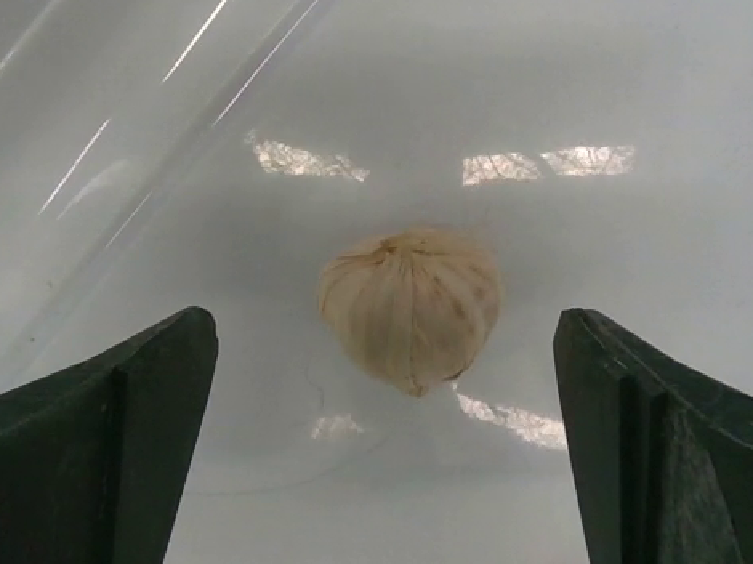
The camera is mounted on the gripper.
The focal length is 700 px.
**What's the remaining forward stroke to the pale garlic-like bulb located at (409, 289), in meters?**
0.018 meters

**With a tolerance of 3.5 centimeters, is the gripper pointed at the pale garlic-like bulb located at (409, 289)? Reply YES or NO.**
YES

